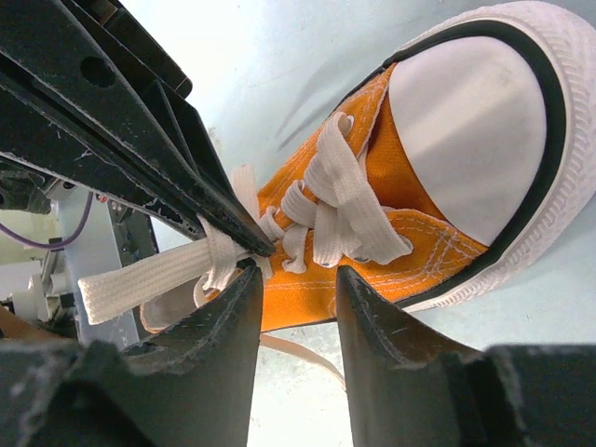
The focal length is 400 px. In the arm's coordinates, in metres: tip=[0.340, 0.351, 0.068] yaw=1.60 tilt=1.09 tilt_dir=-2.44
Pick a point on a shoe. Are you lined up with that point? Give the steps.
Shoe: at (441, 177)
Going straight down, the gripper lands at: (318, 267)
Error right in the picture ~ 0.049 m
Error up in the picture ~ 0.035 m
Picture right, in the arm's axes = (cos(yaw), sin(yaw)) = (cos(1.60), sin(1.60)) = (-0.029, 1.000)
Picture up, in the arm's axes = (-sin(yaw), cos(yaw)) = (-1.000, -0.029)
Move = error right * picture right + error up * picture up = 0.049 * (-0.029, 1.000) + 0.035 * (-1.000, -0.029) = (-0.036, 0.048) m
New position = tip + move = (0.340, 0.351) + (-0.036, 0.048) = (0.304, 0.399) m
Distance to move = sqrt((-0.036)**2 + 0.048**2) = 0.060 m
Lined up (within 0.02 m)? 0.060 >= 0.02, so no
